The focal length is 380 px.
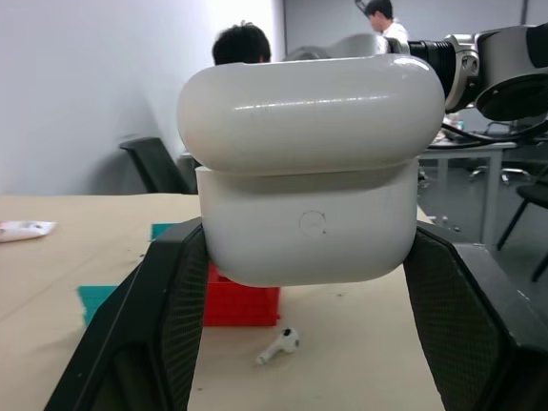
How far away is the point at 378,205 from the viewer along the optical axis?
8.1 cm

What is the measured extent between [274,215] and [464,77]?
0.304 meters

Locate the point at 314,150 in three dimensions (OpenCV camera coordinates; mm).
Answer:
(7, -11, 72)

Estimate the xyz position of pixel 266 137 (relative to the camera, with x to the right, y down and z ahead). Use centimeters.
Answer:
(-0.2, -1.3, 7.1)

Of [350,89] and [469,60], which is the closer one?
[350,89]

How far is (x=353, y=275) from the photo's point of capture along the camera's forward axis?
0.290ft

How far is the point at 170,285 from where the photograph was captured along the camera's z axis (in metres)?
0.067

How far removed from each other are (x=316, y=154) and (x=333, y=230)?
1.9 cm

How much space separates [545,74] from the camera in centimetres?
29.4

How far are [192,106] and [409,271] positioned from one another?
0.065m

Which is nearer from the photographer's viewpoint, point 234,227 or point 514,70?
point 234,227

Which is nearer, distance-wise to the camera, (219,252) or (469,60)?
(219,252)

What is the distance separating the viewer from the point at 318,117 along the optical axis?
0.230 feet

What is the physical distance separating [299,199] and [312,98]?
22 mm

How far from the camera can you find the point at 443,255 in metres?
0.075

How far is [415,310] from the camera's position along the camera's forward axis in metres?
0.090

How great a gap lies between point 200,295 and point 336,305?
24.0cm

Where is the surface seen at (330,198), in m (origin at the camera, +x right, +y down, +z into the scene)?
(0.012, -0.001, 0.081)

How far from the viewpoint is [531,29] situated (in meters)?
0.298

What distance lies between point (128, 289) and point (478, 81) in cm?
34.6

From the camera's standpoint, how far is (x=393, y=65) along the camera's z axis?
0.244 ft
